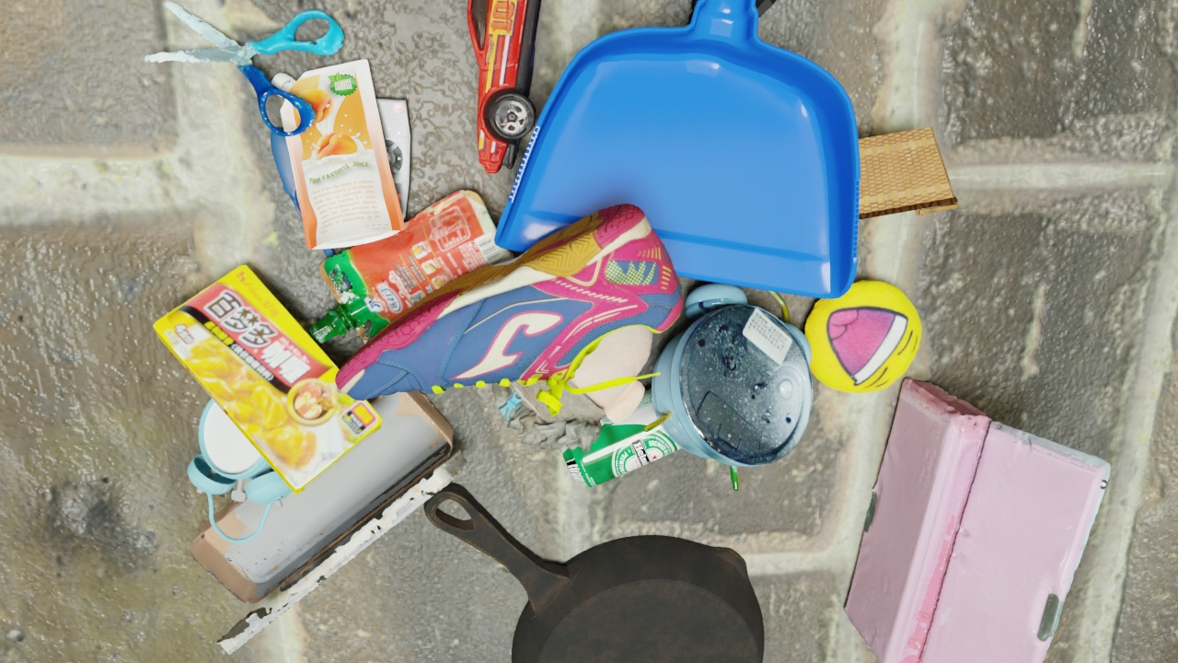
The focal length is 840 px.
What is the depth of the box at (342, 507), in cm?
64.2
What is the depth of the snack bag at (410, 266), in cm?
60.8
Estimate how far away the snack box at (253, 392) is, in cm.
59.0
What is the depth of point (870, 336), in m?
0.650
